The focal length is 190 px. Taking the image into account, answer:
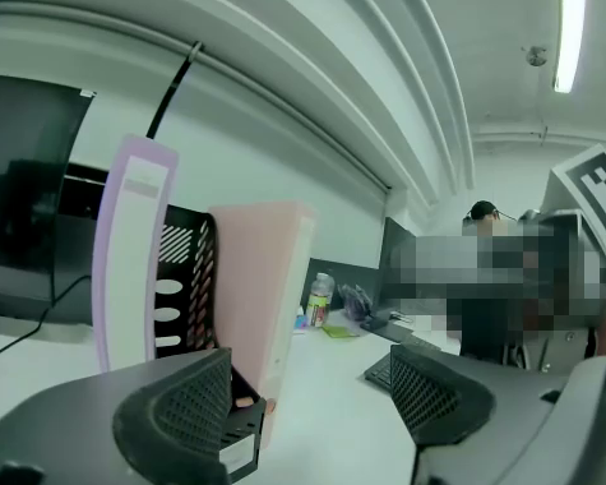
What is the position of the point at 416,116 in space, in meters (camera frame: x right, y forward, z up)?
(0.894, 1.260, 1.030)

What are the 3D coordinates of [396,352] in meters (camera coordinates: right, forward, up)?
(0.042, 0.074, -0.050)

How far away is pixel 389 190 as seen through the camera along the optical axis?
1.705 meters

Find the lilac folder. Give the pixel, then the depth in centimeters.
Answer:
(134,261), 9.2 centimeters

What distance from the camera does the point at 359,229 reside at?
146.4cm

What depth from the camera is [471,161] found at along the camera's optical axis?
123.4cm

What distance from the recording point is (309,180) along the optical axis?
107.9 centimetres

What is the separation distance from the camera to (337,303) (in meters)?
0.893

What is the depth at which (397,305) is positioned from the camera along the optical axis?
676 mm

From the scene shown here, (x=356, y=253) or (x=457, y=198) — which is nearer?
(x=356, y=253)

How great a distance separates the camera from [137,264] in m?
0.093

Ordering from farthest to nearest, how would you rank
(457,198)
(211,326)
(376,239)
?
(457,198) > (376,239) > (211,326)

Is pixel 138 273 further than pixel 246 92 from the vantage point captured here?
No

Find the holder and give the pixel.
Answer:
(183, 280)

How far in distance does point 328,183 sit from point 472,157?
50.10 inches

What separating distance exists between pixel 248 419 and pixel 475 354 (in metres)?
0.204

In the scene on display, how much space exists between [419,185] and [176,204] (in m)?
2.169

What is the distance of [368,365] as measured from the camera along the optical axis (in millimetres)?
444

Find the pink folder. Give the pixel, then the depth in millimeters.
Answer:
(257, 299), 193 millimeters

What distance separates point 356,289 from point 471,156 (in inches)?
57.15
